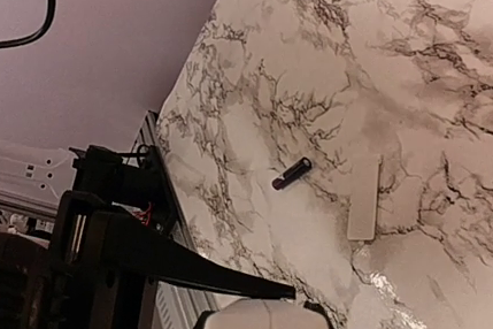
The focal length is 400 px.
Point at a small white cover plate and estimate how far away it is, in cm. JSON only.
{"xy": [361, 197], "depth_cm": 27.3}
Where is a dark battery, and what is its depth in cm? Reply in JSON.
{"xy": [292, 175], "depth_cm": 34.1}
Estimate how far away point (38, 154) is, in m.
0.464
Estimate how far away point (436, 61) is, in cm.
25.5
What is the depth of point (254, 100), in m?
0.446
